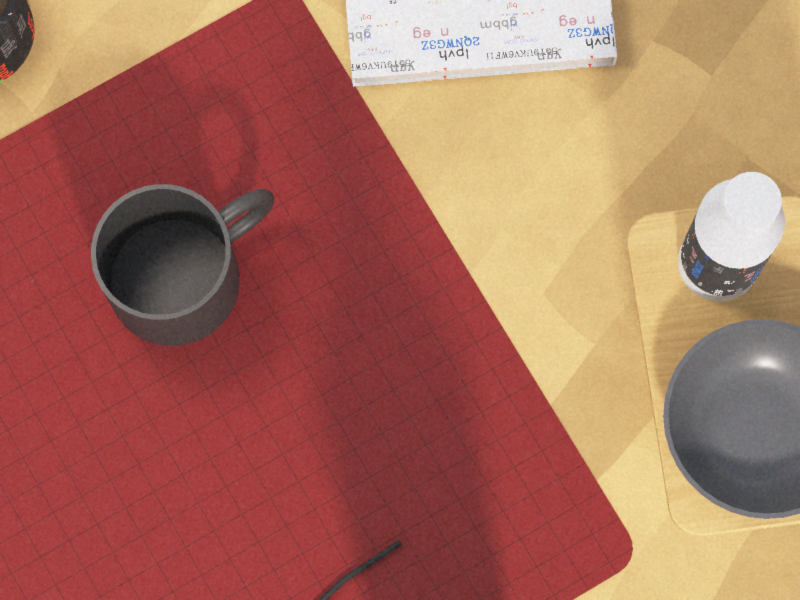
**Question:** How far is the bowl near 740,418 away from pixel 795,188? Use a full sentence.
**Answer:** The real-world distance between the bowl near 740,418 and pixel 795,188 is approximately 0.22 m.

**Question:** What's the camera depth reading for the mug near 172,260? Use a full sentence.
**Answer:** The camera is separated from the mug near 172,260 by 1.45 m.

**Question:** camera-to-pixel 571,368 minus camera-to-bottle near 732,237? Use a full sentence.
**Answer:** From the camera, pixel 571,368 is more distant than the bottle near 732,237 by 0.22 m.

**Question:** How far is it from pixel 410,19 over to the bottle near 732,237? Use a full sentence.
**Answer:** A straight line from pixel 410,19 to the bottle near 732,237 would be 0.34 m long.

**Question:** distance from camera to the bowl near 740,418? Use a full sentence.
**Answer:** The bowl near 740,418 has a depth from the camera of 1.30 m.

**Question:** the depth at pixel 764,75? Use a full sentence.
**Answer:** Relative to the camera, pixel 764,75 sits at a depth of 1.48 m.

**Question:** Camera distance of pixel 683,458? Use a full sentence.
**Answer:** Pixel 683,458 appears at a camera distance of 1.28 m.

